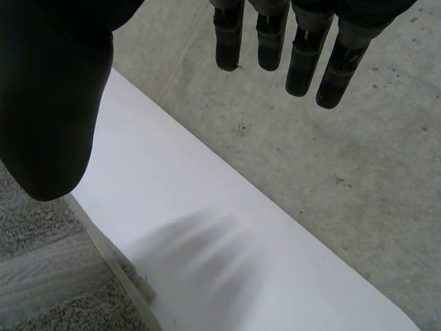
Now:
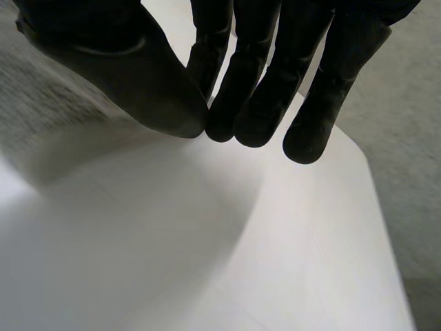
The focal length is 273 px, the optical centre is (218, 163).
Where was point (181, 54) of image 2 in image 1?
[154, 225]
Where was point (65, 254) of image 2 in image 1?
out of view
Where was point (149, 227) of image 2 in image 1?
out of view
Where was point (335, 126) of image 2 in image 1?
[375, 290]
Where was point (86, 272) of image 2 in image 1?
out of view
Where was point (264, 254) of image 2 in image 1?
out of view
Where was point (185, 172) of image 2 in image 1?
out of view
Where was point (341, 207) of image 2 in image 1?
out of view
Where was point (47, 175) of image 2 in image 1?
out of view
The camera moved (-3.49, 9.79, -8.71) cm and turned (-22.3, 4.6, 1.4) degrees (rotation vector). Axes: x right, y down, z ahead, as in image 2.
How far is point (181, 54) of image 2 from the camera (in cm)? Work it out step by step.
Match in image 1: (154, 225)
Lens distortion: small
Corrected for the turn = (154, 225) rotated by (22.3, -4.6, -1.4) degrees = (131, 119)
Disparity in y = 119 - 54 = 65 px
Pixels from centre = 119 - 163 = -44 px
Depth = (focal length * move down - pixels from centre * move ahead) / disparity = (273 * 9.79 - (-44) * (-8.71)) / 65 = (2672.67 - 383.24) / 65 = 2289.43 / 65 = 35.2 cm
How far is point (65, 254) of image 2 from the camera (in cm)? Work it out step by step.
Match in image 1: out of view, so can't triangulate
Depth ≈ 11.4 cm
